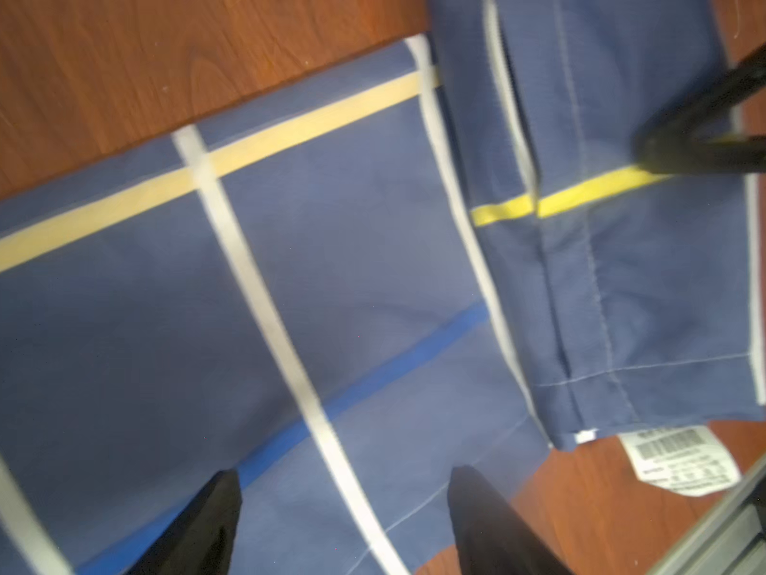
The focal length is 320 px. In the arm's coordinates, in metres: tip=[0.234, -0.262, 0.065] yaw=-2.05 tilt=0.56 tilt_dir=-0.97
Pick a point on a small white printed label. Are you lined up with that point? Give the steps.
Small white printed label: pixel (681, 460)
Spot straight below the gripper: (318, 414)
Offset right in the picture ≈ 0.187 m
Offset up in the picture ≈ -0.032 m
Picture right, in the arm's axes = (cos(yaw), sin(yaw)) = (cos(-2.05), sin(-2.05)) = (-0.461, -0.887)
Picture up, in the arm's axes = (-sin(yaw), cos(yaw)) = (0.887, -0.461)
Move = offset right × picture right + offset up × picture up = 0.187 × (-0.461, -0.887) + (-0.032) × (0.887, -0.461) = (-0.115, -0.151) m
New position = tip + move = (0.234, -0.262) + (-0.115, -0.151) = (0.119, -0.413) m
Distance to move = √((-0.115)² + (-0.151)²) = 0.190 m
Lined up (within 0.02 m)? 0.190 ≥ 0.02, so no
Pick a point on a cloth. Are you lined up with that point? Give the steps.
Cloth: pixel (250, 300)
Spot straight below the gripper: (318, 414)
Offset right in the picture ≈ -0.029 m
Offset up in the picture ≈ 0.048 m
Picture right, in the arm's axes = (cos(yaw), sin(yaw)) = (cos(-2.05), sin(-2.05)) = (-0.461, -0.887)
Picture up, in the arm's axes = (-sin(yaw), cos(yaw)) = (0.887, -0.461)
Move = offset right × picture right + offset up × picture up = -0.029 × (-0.461, -0.887) + 0.048 × (0.887, -0.461) = (0.056, 0.004) m
New position = tip + move = (0.234, -0.262) + (0.056, 0.004) = (0.290, -0.258) m
Distance to move = √(0.056² + 0.004²) = 0.056 m
Lined up (within 0.02 m)? 0.056 ≥ 0.02, so no
